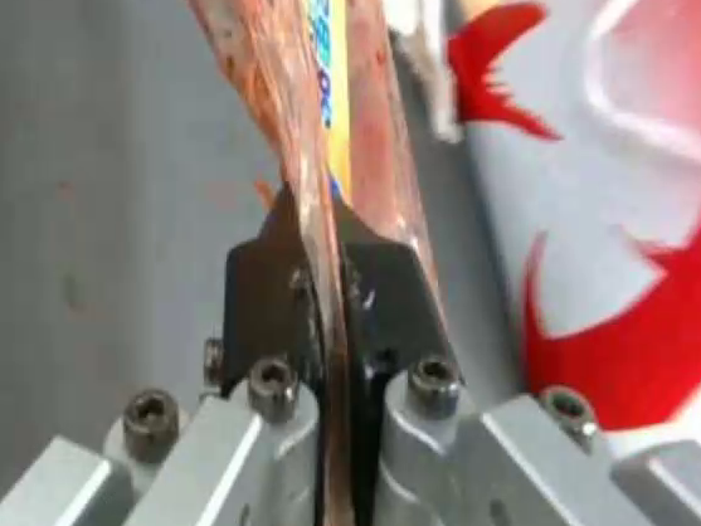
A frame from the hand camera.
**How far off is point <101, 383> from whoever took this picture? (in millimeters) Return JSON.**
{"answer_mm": 189}

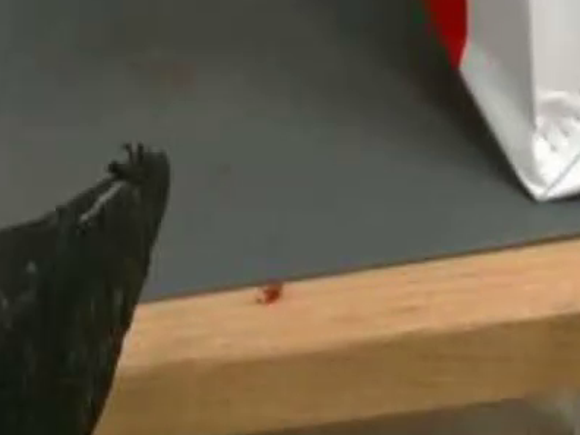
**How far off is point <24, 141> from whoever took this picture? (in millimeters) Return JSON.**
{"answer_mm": 298}

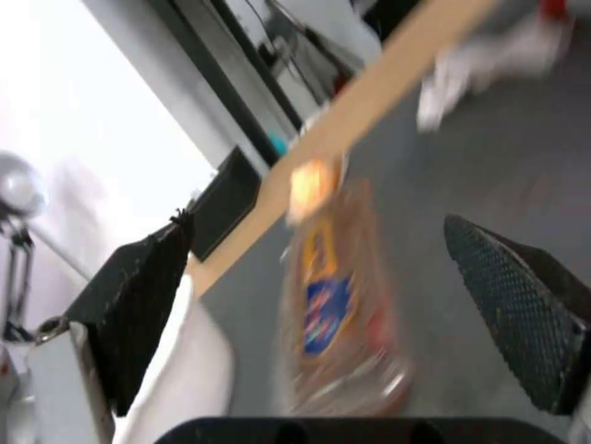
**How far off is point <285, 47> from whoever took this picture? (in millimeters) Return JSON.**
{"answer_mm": 2155}

